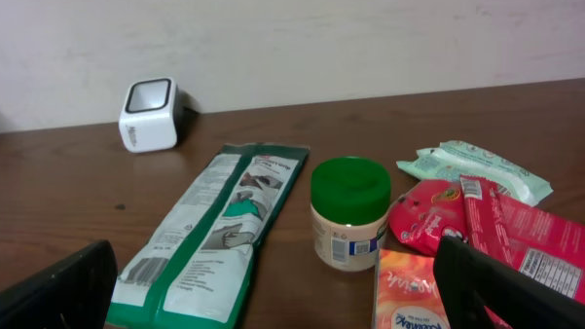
left/right distance from the fingertips to the package at pixel [456, 159]
Tell me briefly.
Approximately 209 millimetres right.
what's the side-to-side gap from the fingers to the green-lidded jar at pixel [349, 179]
Tell me briefly.
Best guess: 64 millimetres right.
How far ahead of the fingertips, along the approach axis, is the package at pixel [456, 159]? Tell me briefly.
Around 252 millimetres forward.
I need the approach-axis distance from the fingertips to the green-lidded jar at pixel [349, 179]. Tell me briefly.
154 millimetres ahead.
